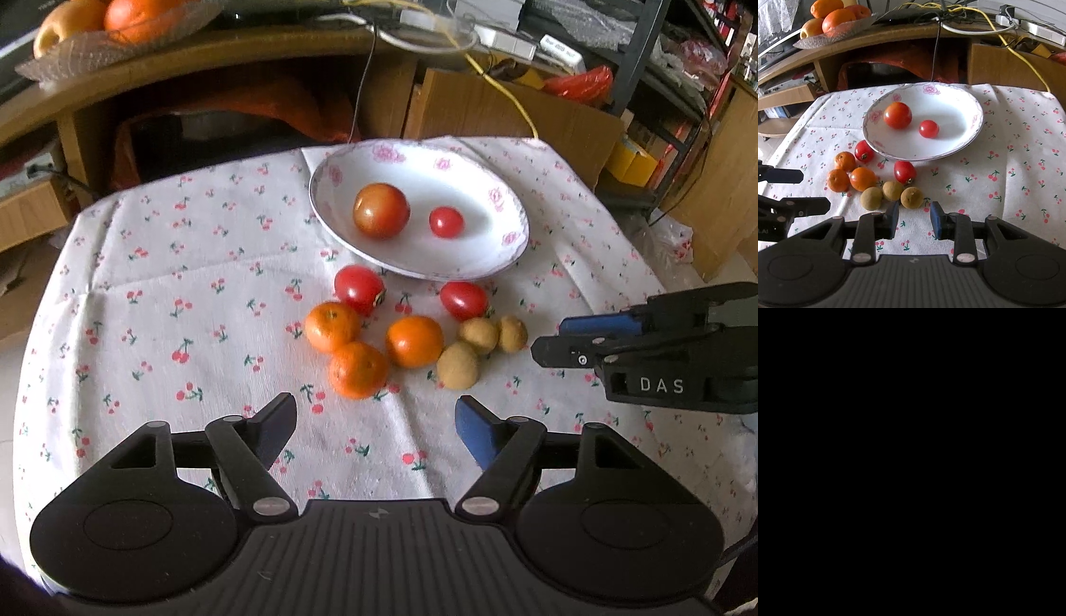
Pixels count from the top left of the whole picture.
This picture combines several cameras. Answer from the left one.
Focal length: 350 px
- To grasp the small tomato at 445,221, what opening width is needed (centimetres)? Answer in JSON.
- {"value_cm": 2.9}
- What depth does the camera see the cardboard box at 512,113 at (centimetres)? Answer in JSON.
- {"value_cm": 40.2}
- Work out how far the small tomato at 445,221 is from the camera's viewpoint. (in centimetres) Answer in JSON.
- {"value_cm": 27.0}
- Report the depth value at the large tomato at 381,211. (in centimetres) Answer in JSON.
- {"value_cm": 24.8}
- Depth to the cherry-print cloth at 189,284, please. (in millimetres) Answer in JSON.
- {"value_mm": 233}
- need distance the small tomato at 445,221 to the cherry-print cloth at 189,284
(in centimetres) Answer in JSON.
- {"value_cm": 20.2}
